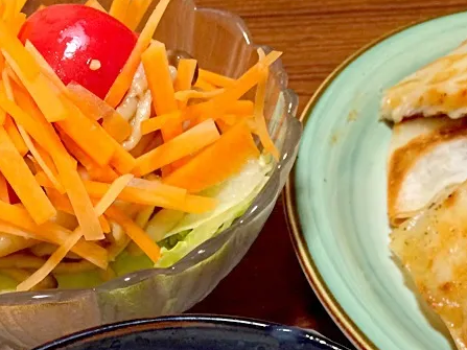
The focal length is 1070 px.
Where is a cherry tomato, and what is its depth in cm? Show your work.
Pixel: (80, 44)
Edge pixels: (26, 20), (123, 63)
Size in pixels = √((123 - 26)² + (63 - 20)²) = 106 px
Actual size ≈ 2.6 cm
Distance from the camera = focal length × actual size / size in pixels = 1070 × 2.6 / 106 = 26.2 cm
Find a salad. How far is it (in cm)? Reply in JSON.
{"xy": [51, 143], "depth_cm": 24.4}
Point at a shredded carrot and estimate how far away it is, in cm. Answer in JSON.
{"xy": [8, 229], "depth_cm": 24.3}
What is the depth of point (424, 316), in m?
0.277
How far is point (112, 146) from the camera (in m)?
0.247
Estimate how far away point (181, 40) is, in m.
0.304
